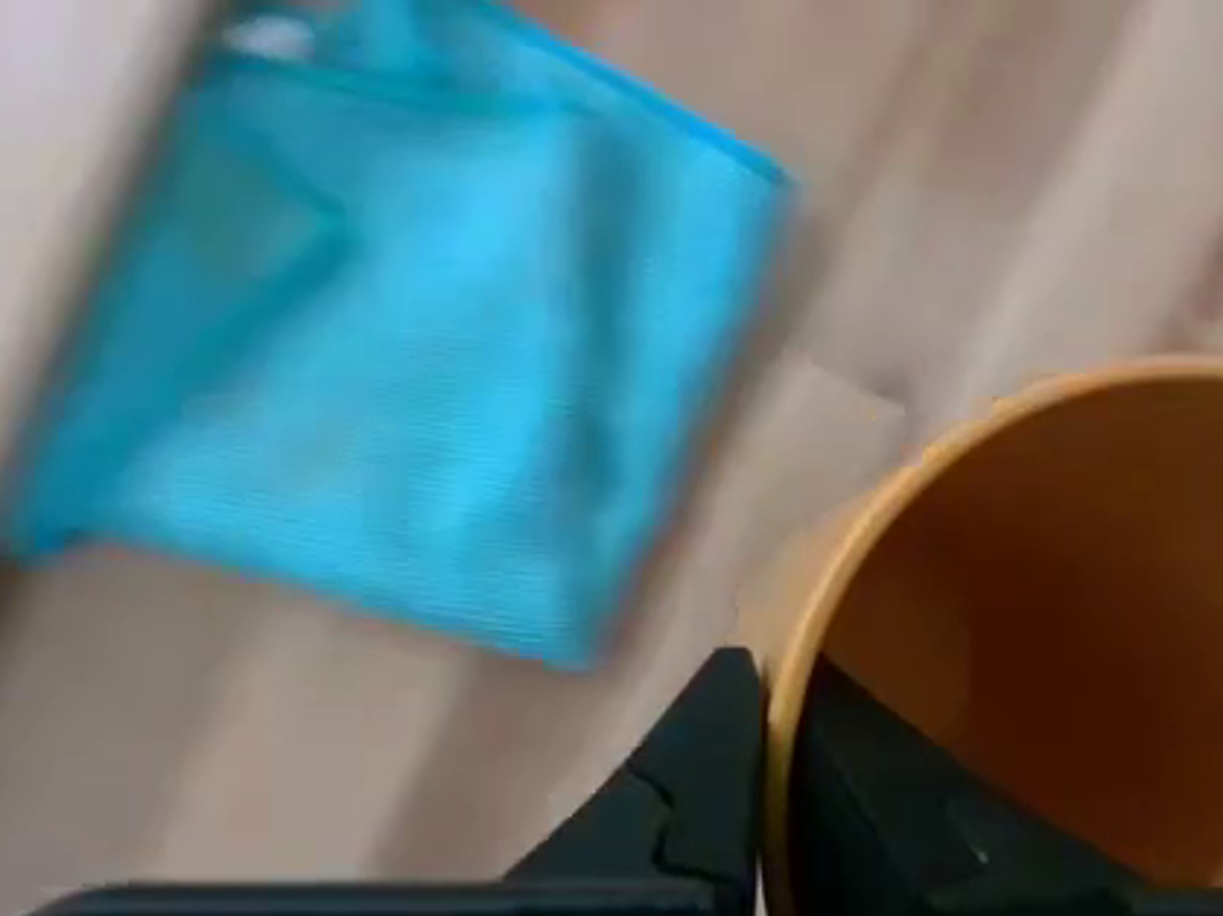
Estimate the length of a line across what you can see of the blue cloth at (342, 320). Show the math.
Actual span ≈ 15.7 cm
Edge pixels: (125, 220), (681, 477)
Span in pixels = √((681 - 125)² + (477 - 220)²) = 613 px
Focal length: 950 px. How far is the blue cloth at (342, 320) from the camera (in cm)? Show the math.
Depth = focal length × actual span / span in pixels = 950 × 15.7 / 613 = 24.3 cm
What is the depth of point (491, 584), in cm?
25.5
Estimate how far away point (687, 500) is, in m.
0.266
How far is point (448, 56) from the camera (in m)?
0.249
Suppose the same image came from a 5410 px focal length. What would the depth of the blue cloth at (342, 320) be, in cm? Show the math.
Depth = focal length × actual span / span in pixels = 5410 × 15.7 / 613 = 138.6 cm
